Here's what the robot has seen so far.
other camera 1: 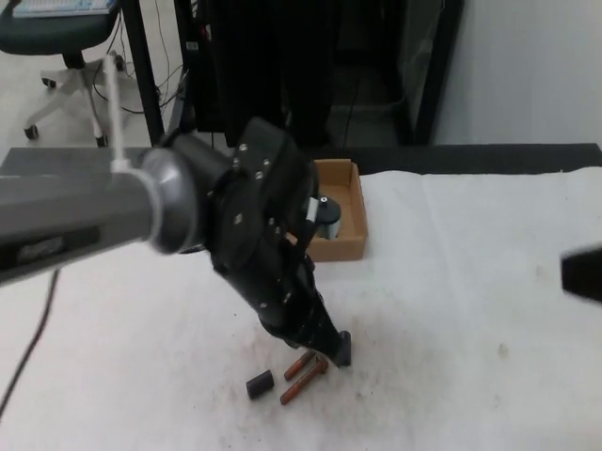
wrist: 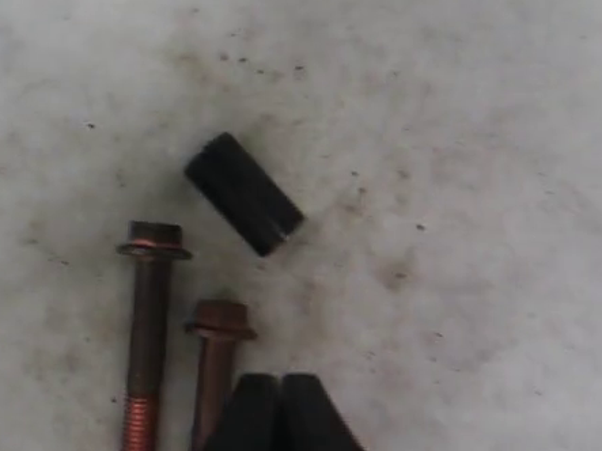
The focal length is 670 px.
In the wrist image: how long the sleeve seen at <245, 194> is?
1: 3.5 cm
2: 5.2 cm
1
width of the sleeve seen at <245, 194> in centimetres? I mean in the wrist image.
1.7 cm
